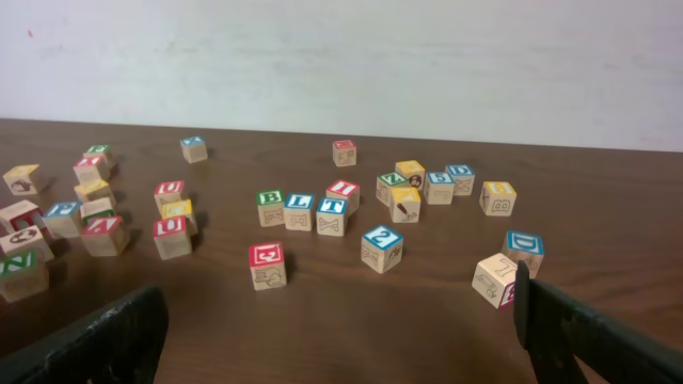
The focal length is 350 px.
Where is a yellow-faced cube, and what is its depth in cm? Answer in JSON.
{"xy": [496, 198], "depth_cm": 40.3}
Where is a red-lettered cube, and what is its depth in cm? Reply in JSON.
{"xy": [172, 236], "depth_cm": 34.1}
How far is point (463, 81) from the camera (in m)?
0.55
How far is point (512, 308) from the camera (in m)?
0.29
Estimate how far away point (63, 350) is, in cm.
6.0
